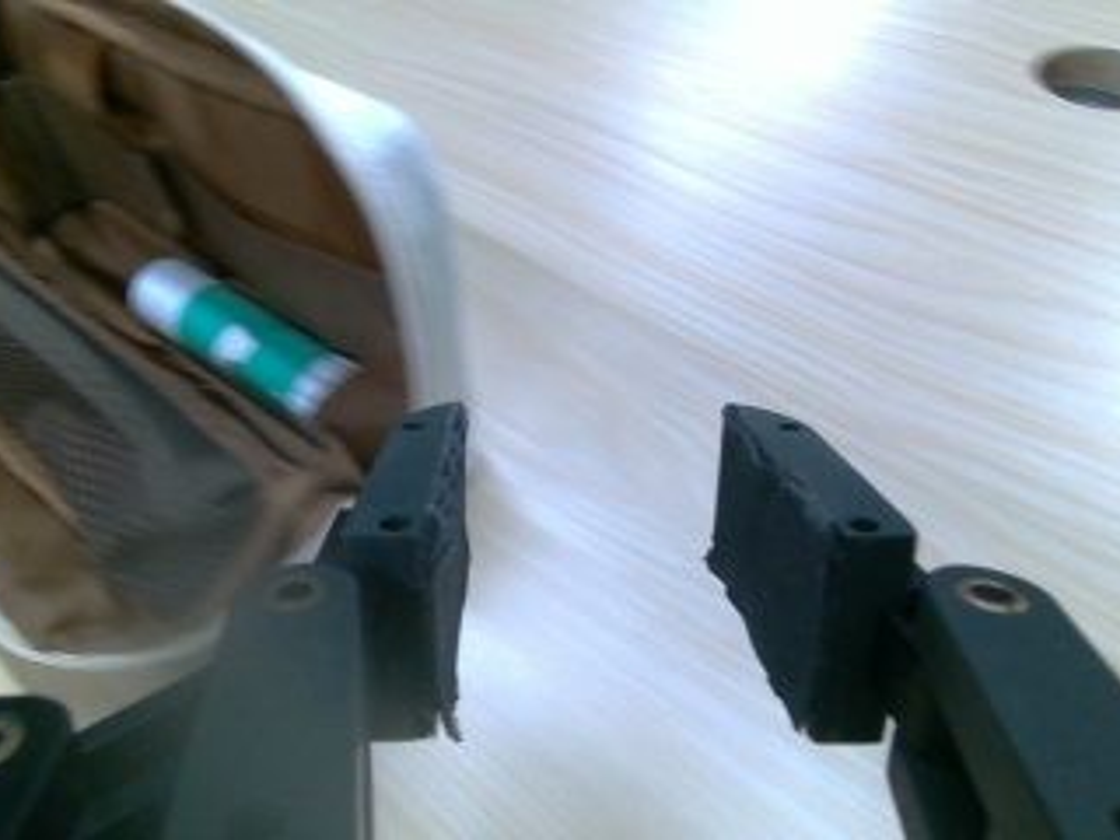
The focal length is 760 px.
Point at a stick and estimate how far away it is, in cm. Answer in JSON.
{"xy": [246, 337], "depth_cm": 22.6}
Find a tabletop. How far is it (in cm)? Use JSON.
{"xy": [1100, 75], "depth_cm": 32.9}
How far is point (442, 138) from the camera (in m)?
0.331
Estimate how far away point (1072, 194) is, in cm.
27.5
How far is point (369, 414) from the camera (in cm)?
20.5
